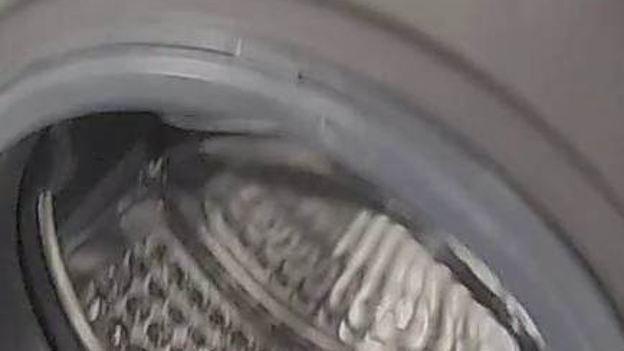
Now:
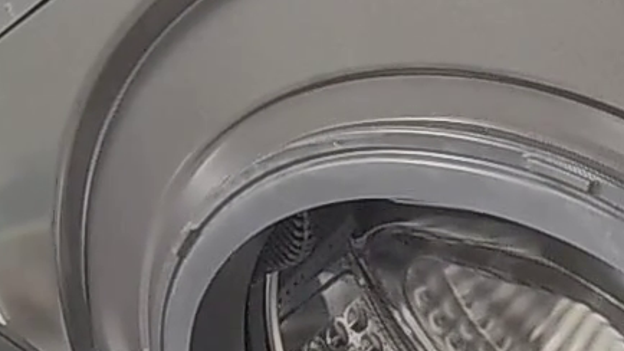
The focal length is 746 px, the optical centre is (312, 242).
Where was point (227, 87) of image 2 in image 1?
out of view
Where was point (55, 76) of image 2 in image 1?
out of view
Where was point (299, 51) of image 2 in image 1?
out of view
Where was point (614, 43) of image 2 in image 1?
out of view
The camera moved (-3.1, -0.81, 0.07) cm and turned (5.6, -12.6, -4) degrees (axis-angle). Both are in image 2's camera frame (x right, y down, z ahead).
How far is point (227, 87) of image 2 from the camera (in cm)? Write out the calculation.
In image 1: out of view, so can't triangulate
Depth by eye ≈ 26.6 cm
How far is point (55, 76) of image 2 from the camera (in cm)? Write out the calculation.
In image 1: out of view, so can't triangulate
Depth by eye ≈ 31.3 cm
